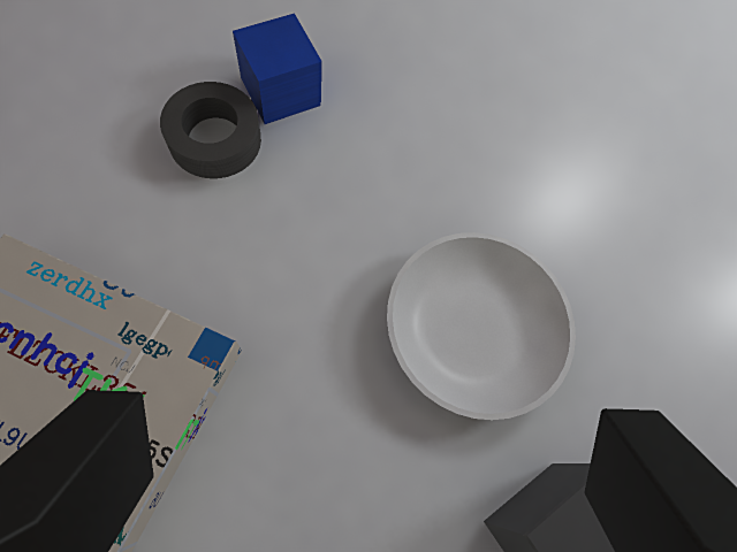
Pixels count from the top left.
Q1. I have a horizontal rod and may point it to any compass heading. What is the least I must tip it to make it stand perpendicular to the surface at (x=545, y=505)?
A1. 0°

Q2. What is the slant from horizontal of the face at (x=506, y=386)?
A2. 33°

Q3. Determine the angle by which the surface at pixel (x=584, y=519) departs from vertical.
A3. 90°

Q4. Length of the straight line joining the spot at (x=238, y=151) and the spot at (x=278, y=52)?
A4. 6.2 centimetres

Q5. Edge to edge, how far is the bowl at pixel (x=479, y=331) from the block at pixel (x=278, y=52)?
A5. 12.1 centimetres

